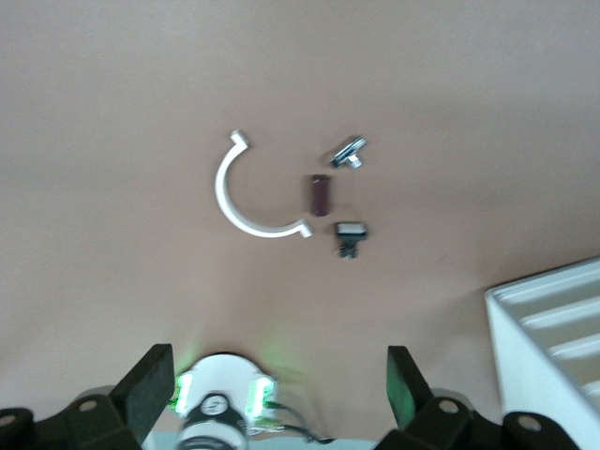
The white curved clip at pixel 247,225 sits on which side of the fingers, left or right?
Confirmed: left.
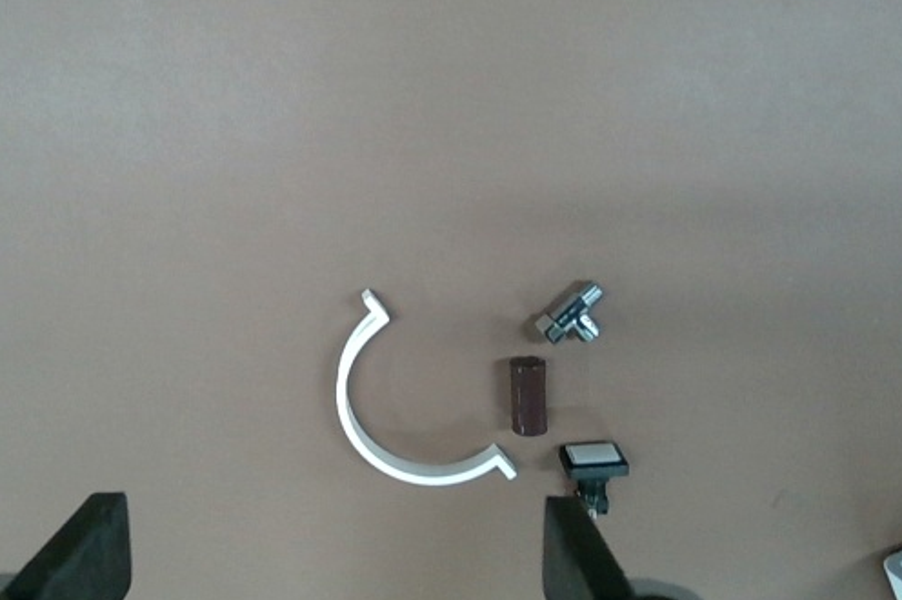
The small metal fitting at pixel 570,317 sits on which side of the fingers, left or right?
Confirmed: right.
